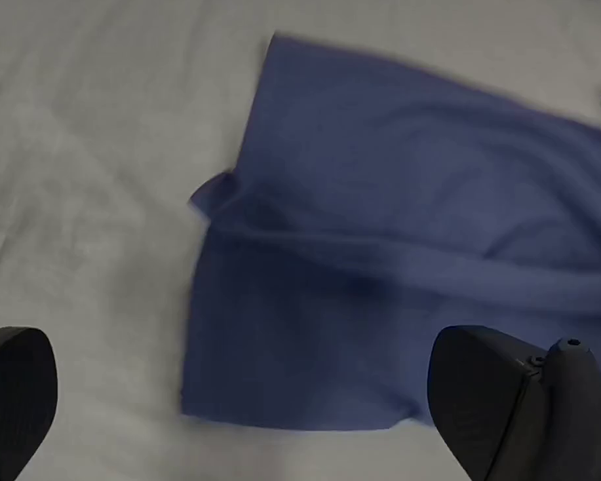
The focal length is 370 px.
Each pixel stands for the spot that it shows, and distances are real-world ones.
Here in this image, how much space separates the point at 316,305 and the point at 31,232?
0.19 metres

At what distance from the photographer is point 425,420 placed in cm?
20.1

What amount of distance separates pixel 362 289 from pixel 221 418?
0.11m

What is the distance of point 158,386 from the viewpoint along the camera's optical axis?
7.32 inches

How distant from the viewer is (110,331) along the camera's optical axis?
0.628 feet

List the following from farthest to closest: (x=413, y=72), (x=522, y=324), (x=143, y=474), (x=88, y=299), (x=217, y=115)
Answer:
(x=413, y=72) → (x=217, y=115) → (x=522, y=324) → (x=88, y=299) → (x=143, y=474)

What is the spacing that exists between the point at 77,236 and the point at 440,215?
0.805 ft

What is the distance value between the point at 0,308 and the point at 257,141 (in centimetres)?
21.1

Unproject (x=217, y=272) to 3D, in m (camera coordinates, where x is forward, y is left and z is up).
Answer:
(0.217, 0.048, -0.020)

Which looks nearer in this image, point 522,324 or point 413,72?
point 522,324

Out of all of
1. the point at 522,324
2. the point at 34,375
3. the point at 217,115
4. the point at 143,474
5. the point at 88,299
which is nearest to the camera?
the point at 34,375

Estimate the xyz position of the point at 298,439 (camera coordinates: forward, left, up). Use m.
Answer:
(0.189, -0.002, -0.110)

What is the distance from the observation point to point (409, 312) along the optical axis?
225 mm

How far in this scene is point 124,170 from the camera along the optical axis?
235mm

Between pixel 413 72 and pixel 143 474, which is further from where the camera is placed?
pixel 413 72

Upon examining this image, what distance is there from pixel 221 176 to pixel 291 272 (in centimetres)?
8.1

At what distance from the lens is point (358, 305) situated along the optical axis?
22.3cm

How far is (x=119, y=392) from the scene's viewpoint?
0.18 m

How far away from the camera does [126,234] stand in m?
0.22

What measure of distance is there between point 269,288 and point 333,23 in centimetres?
30.3

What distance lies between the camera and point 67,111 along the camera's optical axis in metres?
0.25

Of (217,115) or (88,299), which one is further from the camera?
(217,115)

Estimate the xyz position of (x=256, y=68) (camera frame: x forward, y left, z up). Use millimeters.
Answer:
(302, 37, 152)
